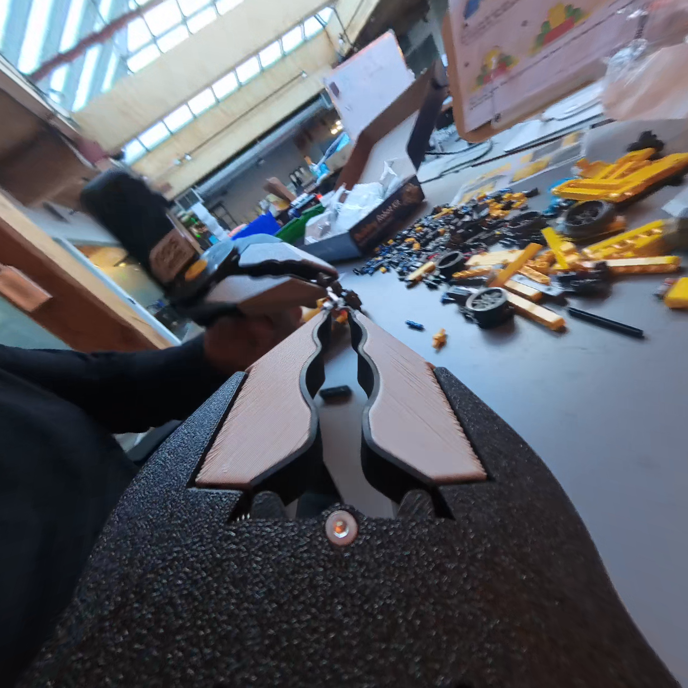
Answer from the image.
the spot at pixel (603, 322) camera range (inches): 7.2
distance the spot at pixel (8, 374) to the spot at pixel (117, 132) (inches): 235.6
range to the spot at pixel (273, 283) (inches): 7.4
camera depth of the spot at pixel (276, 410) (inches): 3.2
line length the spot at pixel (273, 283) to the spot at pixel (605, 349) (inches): 8.2
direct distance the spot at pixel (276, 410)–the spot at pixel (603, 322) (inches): 8.4
